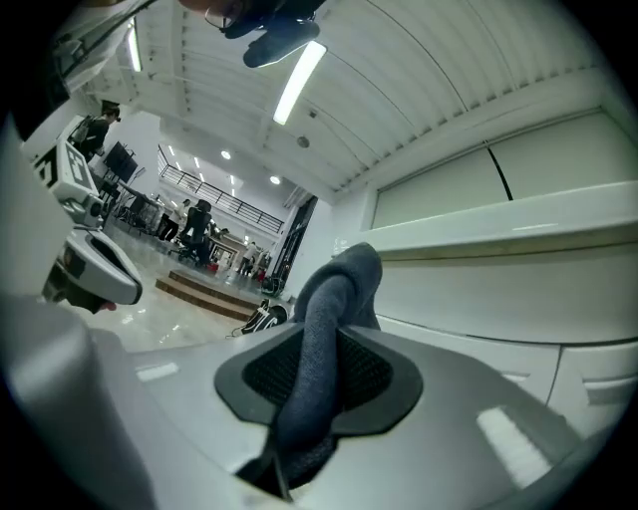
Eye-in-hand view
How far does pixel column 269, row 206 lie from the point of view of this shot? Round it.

Estimated at 6.3 metres.

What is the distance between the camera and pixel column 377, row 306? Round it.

It's about 1.5 metres away.

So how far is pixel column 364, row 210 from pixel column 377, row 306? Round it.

That's roughly 1.3 metres.

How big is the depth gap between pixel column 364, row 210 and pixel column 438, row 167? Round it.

Pixel column 364, row 210 sits 0.7 metres further back.

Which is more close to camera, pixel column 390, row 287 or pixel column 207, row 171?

Closer: pixel column 390, row 287

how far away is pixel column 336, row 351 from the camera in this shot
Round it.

Pixel column 336, row 351 sits about 0.1 metres away.

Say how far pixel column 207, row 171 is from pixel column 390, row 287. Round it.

They're about 7.0 metres apart.

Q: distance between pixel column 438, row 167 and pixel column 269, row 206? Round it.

I'd say 6.2 metres.

